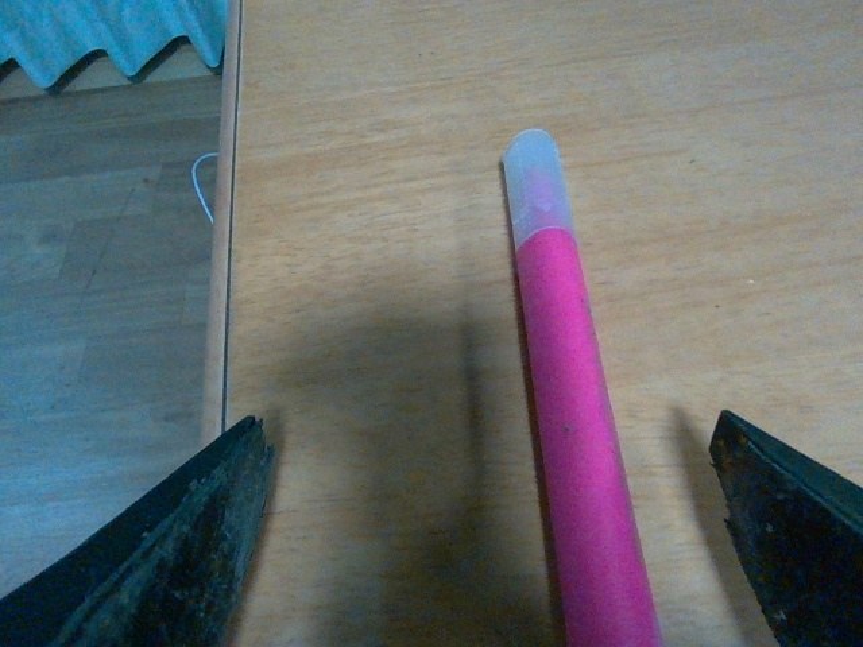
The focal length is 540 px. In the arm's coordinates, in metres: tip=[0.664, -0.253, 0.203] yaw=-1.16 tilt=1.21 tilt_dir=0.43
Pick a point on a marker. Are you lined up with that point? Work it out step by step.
Marker: at (573, 432)
Spot straight below the gripper: (474, 481)
Offset right in the picture ≈ 0.019 m
Offset up in the picture ≈ 0.004 m
Picture right, in the arm's axes = (cos(yaw), sin(yaw)) = (cos(-1.16), sin(-1.16)) = (0.399, -0.917)
Picture up, in the arm's axes = (-sin(yaw), cos(yaw)) = (0.917, 0.399)
Move = offset right · picture right + offset up · picture up = 0.019 · (0.399, -0.917) + 0.004 · (0.917, 0.399) = (0.011, -0.016) m
Target = tip + move = (0.664, -0.253) + (0.011, -0.016) = (0.675, -0.269) m
Length of the move = √(0.011² + (-0.016)²) = 0.019 m
Lined up (within 0.02 m)? 0.019 < 0.02, so yes
